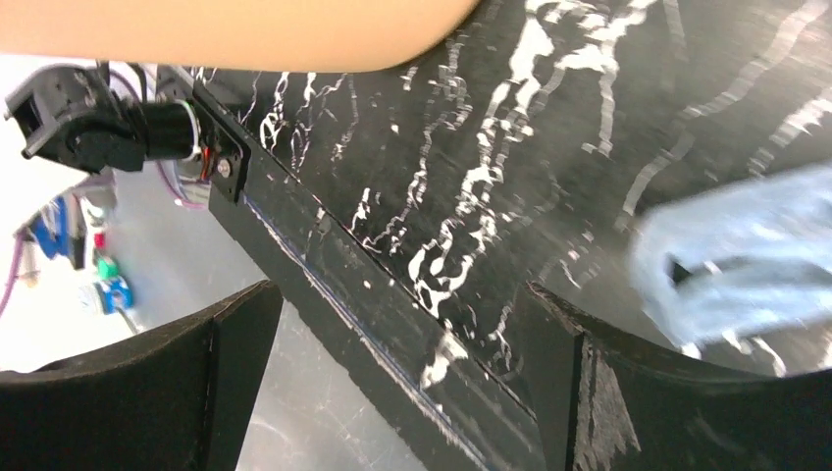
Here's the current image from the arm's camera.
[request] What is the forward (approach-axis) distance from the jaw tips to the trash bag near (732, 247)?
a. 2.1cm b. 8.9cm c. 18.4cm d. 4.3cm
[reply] a
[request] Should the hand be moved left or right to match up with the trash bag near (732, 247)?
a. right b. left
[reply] a
